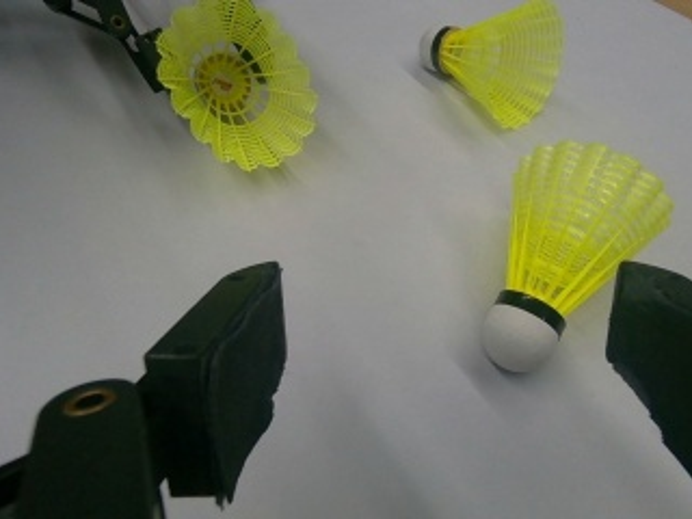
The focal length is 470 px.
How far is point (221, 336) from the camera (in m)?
0.07
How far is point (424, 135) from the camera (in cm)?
25.7
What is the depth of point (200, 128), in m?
0.20
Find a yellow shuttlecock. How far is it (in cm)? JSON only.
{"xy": [593, 206], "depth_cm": 16.6}
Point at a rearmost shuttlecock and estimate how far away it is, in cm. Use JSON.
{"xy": [500, 55], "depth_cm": 26.2}
